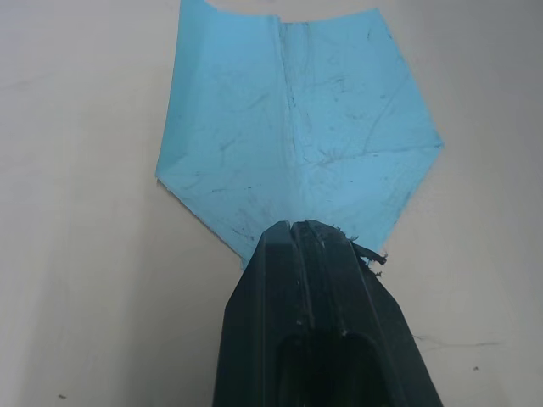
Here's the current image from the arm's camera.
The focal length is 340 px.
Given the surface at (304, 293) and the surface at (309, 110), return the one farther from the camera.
The surface at (309, 110) sits farther back.
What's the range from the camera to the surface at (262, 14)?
About 146 mm from the camera.
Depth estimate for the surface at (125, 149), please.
Depth: 125 mm.
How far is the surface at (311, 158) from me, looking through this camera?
Roughly 112 mm from the viewpoint.
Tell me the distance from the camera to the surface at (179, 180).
Roughly 111 mm.
